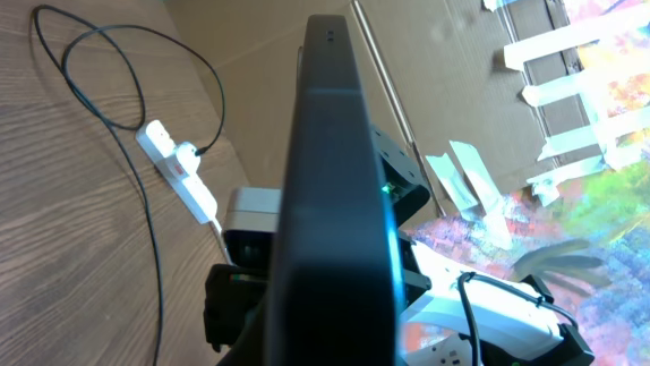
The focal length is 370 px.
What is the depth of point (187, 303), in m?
0.556
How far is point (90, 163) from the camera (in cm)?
48.5
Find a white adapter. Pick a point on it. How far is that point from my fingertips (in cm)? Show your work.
Where the fingertips would meet: at (296, 292), depth ≈ 9.5 cm
White adapter: at (177, 161), depth ≈ 61.0 cm
Forward = object depth − fingertip depth = 61.0 − 9.5 = 51.5 cm
Right of the fingertips ≈ -20.3 cm
Down from the fingertips ≈ -3.6 cm
Total distance = √(forward² + right² + down²) = √(51.5² + (-20.3)² + (-3.6)²) = 55.5 cm
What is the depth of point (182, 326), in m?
0.528
